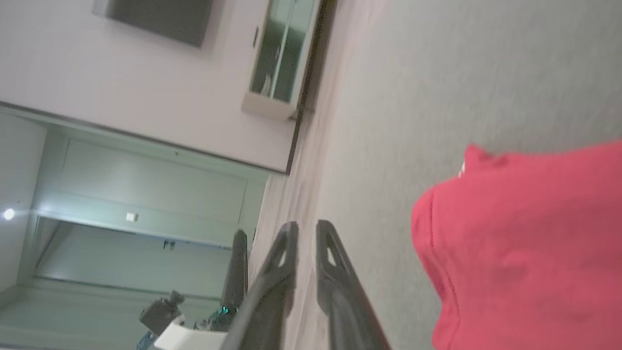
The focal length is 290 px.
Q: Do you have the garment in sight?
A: yes
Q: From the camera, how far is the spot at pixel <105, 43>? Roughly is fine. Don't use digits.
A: two thousand thirty-nine millimetres
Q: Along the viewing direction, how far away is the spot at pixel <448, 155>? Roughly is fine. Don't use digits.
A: two hundred fifty-eight millimetres
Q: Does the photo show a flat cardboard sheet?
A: no
